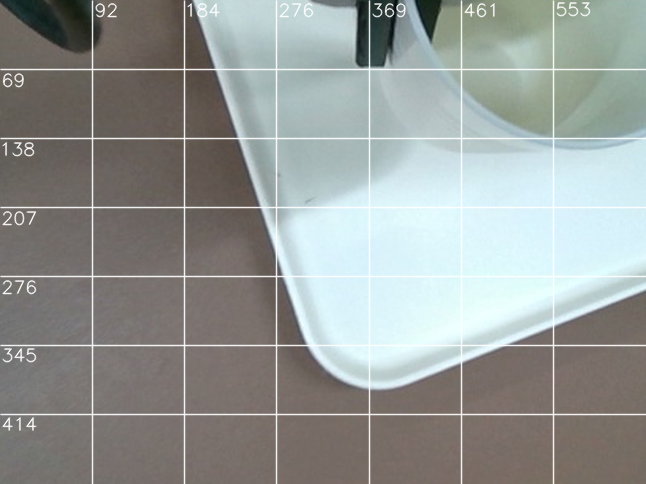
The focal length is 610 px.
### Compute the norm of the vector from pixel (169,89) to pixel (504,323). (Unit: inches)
about 6.6 in

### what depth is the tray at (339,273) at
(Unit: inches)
about 9.8 in

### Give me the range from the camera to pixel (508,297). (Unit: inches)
about 10.3 in

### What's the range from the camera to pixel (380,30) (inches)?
about 5.5 in

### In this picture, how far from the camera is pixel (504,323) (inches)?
about 10.2 in

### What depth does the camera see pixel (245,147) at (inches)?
about 9.4 in

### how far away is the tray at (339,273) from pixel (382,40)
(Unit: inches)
about 4.8 in

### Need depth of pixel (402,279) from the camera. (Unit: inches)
about 10.0 in

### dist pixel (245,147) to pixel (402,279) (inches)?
about 3.3 in

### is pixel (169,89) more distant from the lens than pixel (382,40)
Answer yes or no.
yes

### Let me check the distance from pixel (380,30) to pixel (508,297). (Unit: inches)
about 6.1 in

